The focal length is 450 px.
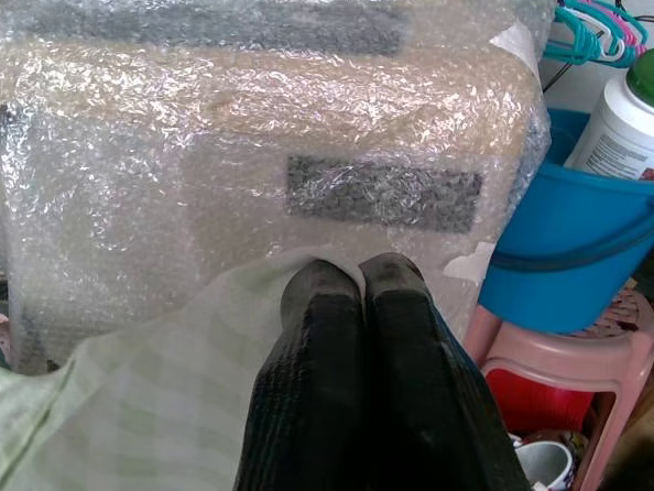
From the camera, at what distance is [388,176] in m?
0.321

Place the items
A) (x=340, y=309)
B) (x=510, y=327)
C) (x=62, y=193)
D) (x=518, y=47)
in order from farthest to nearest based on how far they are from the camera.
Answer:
(x=510, y=327), (x=62, y=193), (x=518, y=47), (x=340, y=309)

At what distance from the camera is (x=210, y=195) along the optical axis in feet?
1.117

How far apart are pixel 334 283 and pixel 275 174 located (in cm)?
25.8

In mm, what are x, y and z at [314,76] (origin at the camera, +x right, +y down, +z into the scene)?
(-9, -115, 302)

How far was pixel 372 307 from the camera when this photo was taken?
74mm

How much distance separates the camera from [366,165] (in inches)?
12.55

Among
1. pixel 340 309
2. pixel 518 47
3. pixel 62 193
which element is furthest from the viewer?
pixel 62 193

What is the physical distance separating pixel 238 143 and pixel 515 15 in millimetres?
205

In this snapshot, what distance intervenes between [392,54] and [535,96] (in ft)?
0.317

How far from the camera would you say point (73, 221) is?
37.3 cm

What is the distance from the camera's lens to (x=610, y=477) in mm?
833

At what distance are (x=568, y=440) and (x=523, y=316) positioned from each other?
353mm

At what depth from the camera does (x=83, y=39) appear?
319 mm

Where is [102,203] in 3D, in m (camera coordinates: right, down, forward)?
(-0.183, -0.035, 0.359)

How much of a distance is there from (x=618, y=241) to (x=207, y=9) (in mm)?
499

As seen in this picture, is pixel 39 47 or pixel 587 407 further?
pixel 587 407

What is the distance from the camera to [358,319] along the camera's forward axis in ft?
0.233

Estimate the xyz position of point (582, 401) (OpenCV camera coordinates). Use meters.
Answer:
(0.433, 0.264, 0.759)

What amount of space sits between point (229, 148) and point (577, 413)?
78.0cm

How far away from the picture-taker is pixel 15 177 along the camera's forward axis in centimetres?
37.2

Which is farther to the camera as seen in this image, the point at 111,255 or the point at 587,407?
the point at 587,407
